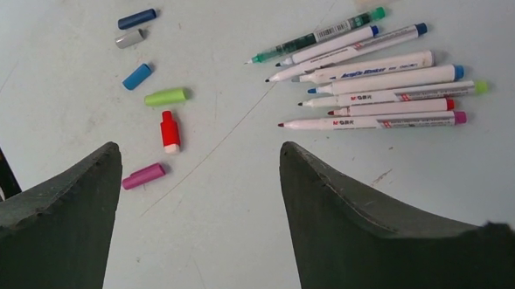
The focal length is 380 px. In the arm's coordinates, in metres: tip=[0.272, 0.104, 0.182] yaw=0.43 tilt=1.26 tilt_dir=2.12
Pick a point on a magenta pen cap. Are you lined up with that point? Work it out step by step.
Magenta pen cap: at (145, 175)
Spot straight below the gripper: (279, 196)
Gap right in the image ≈ -0.118 m
Gap up in the image ≈ 0.024 m
Image right, in the arm's axes = (cos(yaw), sin(yaw)) = (cos(0.43), sin(0.43)) = (0.909, 0.417)
Image up, in the arm's axes = (-sin(yaw), cos(yaw)) = (-0.417, 0.909)
Move = gap right × image right + gap up × image up = -0.118 × (0.909, 0.417) + 0.024 × (-0.417, 0.909) = (-0.117, -0.027) m
Target = tip + move = (0.272, 0.104) + (-0.117, -0.027) = (0.155, 0.077) m
Distance to move = √((-0.117)² + (-0.027)²) = 0.120 m
Lined up (within 0.02 m)? 0.120 ≥ 0.02, so no
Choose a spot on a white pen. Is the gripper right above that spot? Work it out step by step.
White pen: at (398, 37)
Spot straight below the gripper: (279, 196)
Gap right in the image ≈ 0.106 m
Gap up in the image ≈ 0.118 m
Image right, in the arm's axes = (cos(yaw), sin(yaw)) = (cos(0.43), sin(0.43)) = (0.909, 0.417)
Image up, in the arm's axes = (-sin(yaw), cos(yaw)) = (-0.417, 0.909)
Move = gap right × image right + gap up × image up = 0.106 × (0.909, 0.417) + 0.118 × (-0.417, 0.909) = (0.047, 0.151) m
Target = tip + move = (0.272, 0.104) + (0.047, 0.151) = (0.319, 0.255) m
Distance to move = √(0.047² + 0.151²) = 0.158 m
Lined up (within 0.02 m)? 0.158 ≥ 0.02, so no
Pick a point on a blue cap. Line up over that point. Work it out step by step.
Blue cap: at (142, 72)
Spot straight below the gripper: (279, 196)
Gap right in the image ≈ -0.124 m
Gap up in the image ≈ 0.127 m
Image right, in the arm's axes = (cos(yaw), sin(yaw)) = (cos(0.43), sin(0.43)) = (0.909, 0.417)
Image up, in the arm's axes = (-sin(yaw), cos(yaw)) = (-0.417, 0.909)
Move = gap right × image right + gap up × image up = -0.124 × (0.909, 0.417) + 0.127 × (-0.417, 0.909) = (-0.166, 0.064) m
Target = tip + move = (0.272, 0.104) + (-0.166, 0.064) = (0.106, 0.168) m
Distance to move = √((-0.166)² + 0.064²) = 0.178 m
Lined up before moving (within 0.02 m)? 0.178 ≥ 0.02, so no
